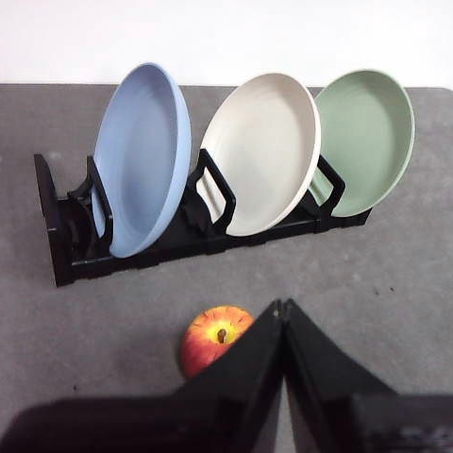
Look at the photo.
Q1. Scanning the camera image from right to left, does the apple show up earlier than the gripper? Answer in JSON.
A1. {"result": "no"}

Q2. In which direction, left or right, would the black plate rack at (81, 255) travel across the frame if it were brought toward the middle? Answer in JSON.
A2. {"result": "right"}

